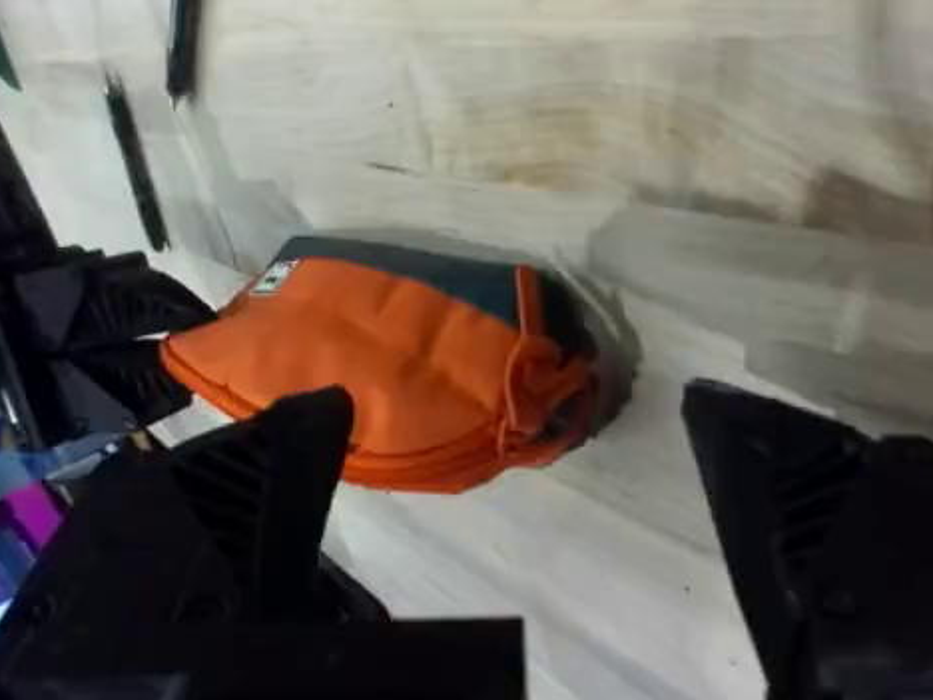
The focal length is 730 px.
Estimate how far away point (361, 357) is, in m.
0.254
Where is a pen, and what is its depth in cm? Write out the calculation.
Pixel: (116, 96)
Endpoints: (109, 74), (161, 250)
Apparent span = √((161 - 109)² + (250 - 74)²) = 184 px
Physical span ≈ 13.4 cm
Distance from the camera = focal length × physical span / apparent span = 730 × 13.4 / 184 = 53.2 cm
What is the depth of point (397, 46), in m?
0.270
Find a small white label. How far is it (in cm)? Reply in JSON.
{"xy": [268, 286], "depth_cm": 34.3}
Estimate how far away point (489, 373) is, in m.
0.236
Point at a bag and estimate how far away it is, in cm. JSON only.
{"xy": [449, 340], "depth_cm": 25.0}
